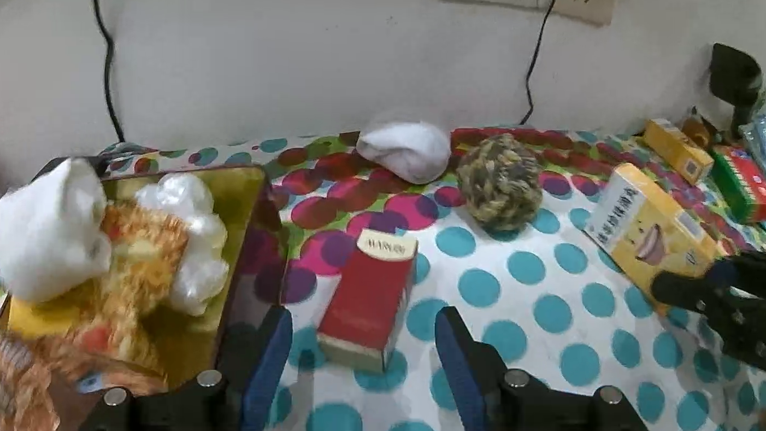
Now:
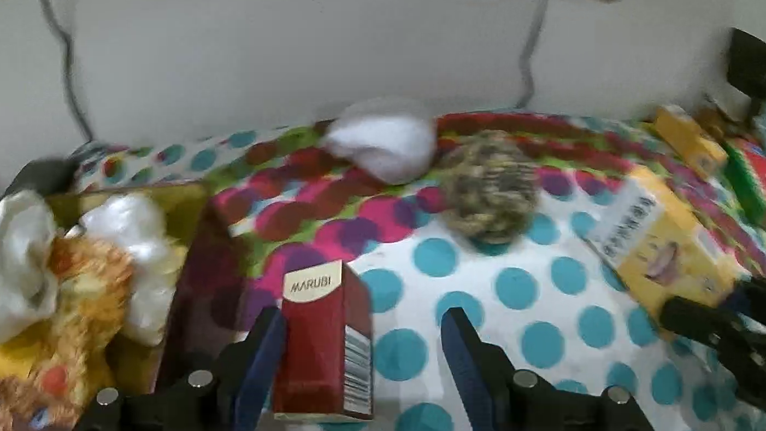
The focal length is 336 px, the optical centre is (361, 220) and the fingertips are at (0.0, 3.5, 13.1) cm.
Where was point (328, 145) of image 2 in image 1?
[358, 147]
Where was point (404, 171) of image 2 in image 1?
[427, 169]
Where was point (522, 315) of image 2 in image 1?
[533, 289]
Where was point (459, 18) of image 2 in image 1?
[470, 43]
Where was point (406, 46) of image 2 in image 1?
[424, 66]
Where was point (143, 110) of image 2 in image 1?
[178, 114]
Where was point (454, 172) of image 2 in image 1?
[470, 167]
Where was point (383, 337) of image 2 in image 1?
[415, 305]
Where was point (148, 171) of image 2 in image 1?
[185, 168]
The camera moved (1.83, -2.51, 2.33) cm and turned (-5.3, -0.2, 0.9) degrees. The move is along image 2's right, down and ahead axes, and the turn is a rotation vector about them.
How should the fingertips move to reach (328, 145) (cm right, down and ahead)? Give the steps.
Same point in image 1: (358, 147)
Lens distortion: small
Corrected for the turn = (358, 147) rotated by (5.3, 0.2, -0.9) degrees = (358, 114)
Shift in y = 114 − 145 = -31 px
Pixels from centre = 114 − 220 = -106 px
Depth = (focal length × move down − pixels from centre × move ahead) / shift = (336 × (-2.51) − (-106) × 2.33) / (-31) = (-843.36 − (-246.98)) / (-31) = -596.38 / (-31) = 19.2 cm
Right of the camera ≈ -2.0 cm
Down from the camera ≈ -4.4 cm
From the fingertips = (right, down, depth) − fingertips = (-2.0, -4.4, 19.2) − (0.0, 3.5, 13.1) = (-2.0, -7.9, 6.1) cm
Between the fingers? no
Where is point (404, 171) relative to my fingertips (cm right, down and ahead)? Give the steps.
Same point in image 1: (427, 169)
Lens distortion: small
Corrected for the turn = (427, 169) rotated by (5.3, 0.2, -0.9) degrees = (428, 136)
Shift in y = 136 − 171 = -35 px
Pixels from centre = 136 − 220 = -84 px
Depth = (focal length × move down − pixels from centre × move ahead) / shift = (336 × (-2.51) − (-84) × 2.33) / (-35) = (-843.36 − (-195.72)) / (-35) = -647.64 / (-35) = 18.5 cm
Right of the camera = (x − centre x) × depth / focal length = (404 − 361) × 18.5 / 336 = 2.4 cm
Down from the camera = (y − centre y) × depth / focal length = (171 − 220) × 18.5 / 336 = -2.7 cm
From the fingertips = (right, down, depth) − fingertips = (2.4, -2.7, 18.5) − (0.0, 3.5, 13.1) = (2.4, -6.2, 5.4) cm
Between the fingers? no
